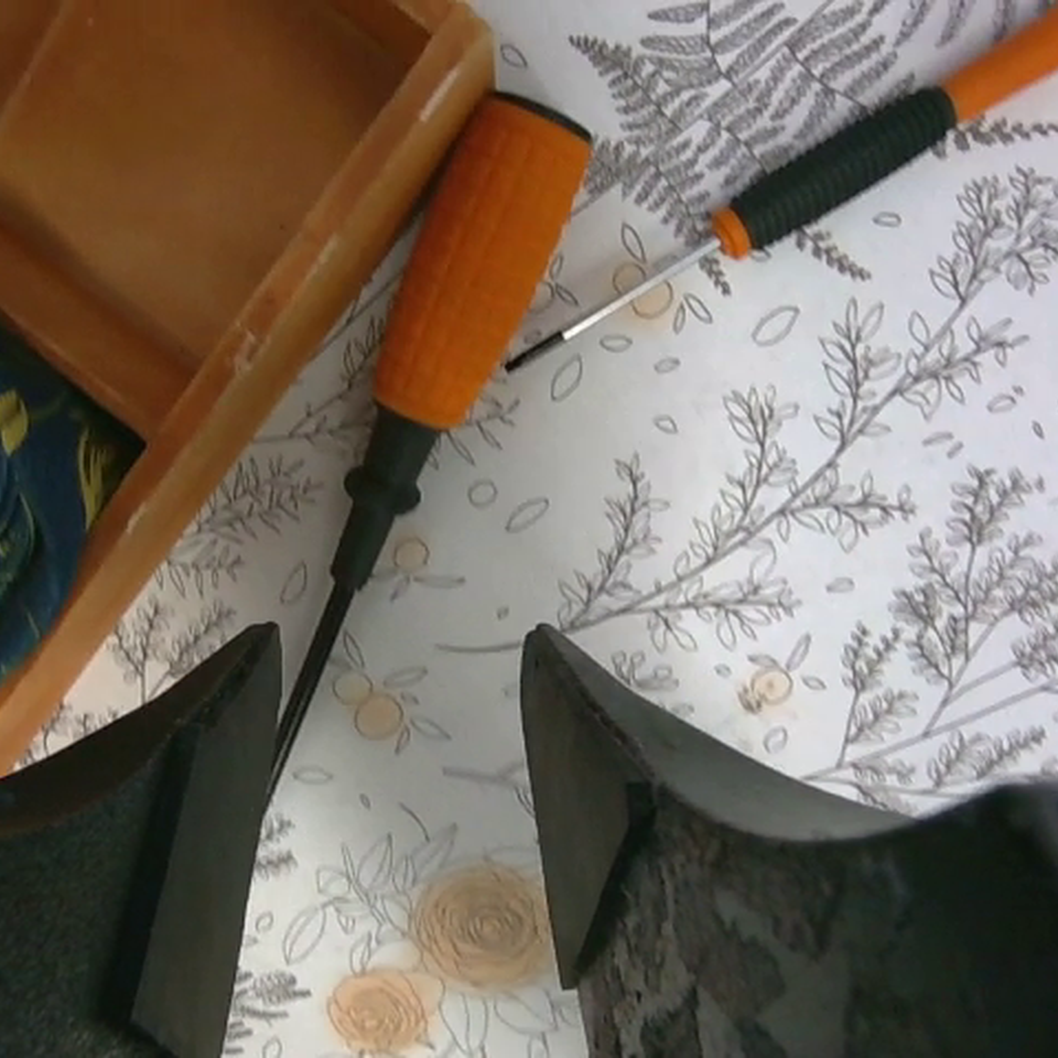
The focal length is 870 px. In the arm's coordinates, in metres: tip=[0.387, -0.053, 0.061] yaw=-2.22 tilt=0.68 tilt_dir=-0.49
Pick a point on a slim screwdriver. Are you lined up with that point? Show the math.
Slim screwdriver: pixel (876, 144)
Going straight down, the gripper lands at: (431, 569)
Gap right in the image ≈ 0.087 m
Gap up in the image ≈ 0.089 m
Image right, in the arm's axes = (cos(yaw), sin(yaw)) = (cos(-2.22), sin(-2.22)) = (-0.605, -0.797)
Image up, in the arm's axes = (-sin(yaw), cos(yaw)) = (0.797, -0.605)
Move = gap right × image right + gap up × image up = 0.087 × (-0.605, -0.797) + 0.089 × (0.797, -0.605) = (0.018, -0.123) m
Goal = tip + move = (0.387, -0.053) + (0.018, -0.123) = (0.405, -0.176) m
Length of the move = √(0.018² + (-0.123)²) = 0.124 m
Lined up (within 0.02 m)? 0.124 ≥ 0.02, so no
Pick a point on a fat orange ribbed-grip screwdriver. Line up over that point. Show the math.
Fat orange ribbed-grip screwdriver: pixel (499, 208)
Going straight down, the gripper lands at: (431, 569)
Gap right in the image ≈ 0.015 m
Gap up in the image ≈ 0.076 m
Image right, in the arm's axes = (cos(yaw), sin(yaw)) = (cos(-2.22), sin(-2.22)) = (-0.605, -0.797)
Image up, in the arm's axes = (-sin(yaw), cos(yaw)) = (0.797, -0.605)
Move = gap right × image right + gap up × image up = 0.015 × (-0.605, -0.797) + 0.076 × (0.797, -0.605) = (0.051, -0.058) m
Goal = tip + move = (0.387, -0.053) + (0.051, -0.058) = (0.438, -0.111) m
Length of the move = √(0.051² + (-0.058)²) = 0.077 m
Lined up to begin with (within 0.02 m)? 0.077 ≥ 0.02, so no
